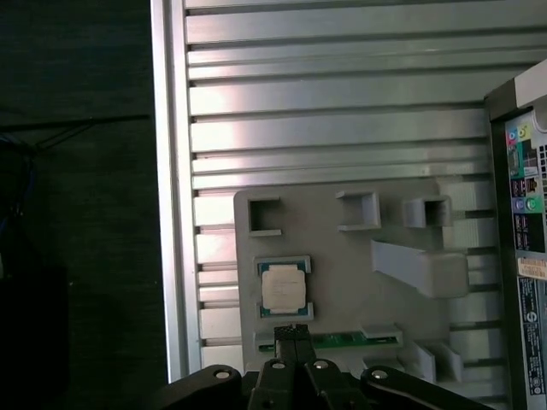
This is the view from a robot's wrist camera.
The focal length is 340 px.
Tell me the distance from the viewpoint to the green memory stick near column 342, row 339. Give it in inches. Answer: 13.3 in
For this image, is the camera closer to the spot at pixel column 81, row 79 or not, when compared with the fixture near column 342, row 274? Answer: nope
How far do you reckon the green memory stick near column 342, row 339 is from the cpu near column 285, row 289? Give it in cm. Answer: 7.7 cm
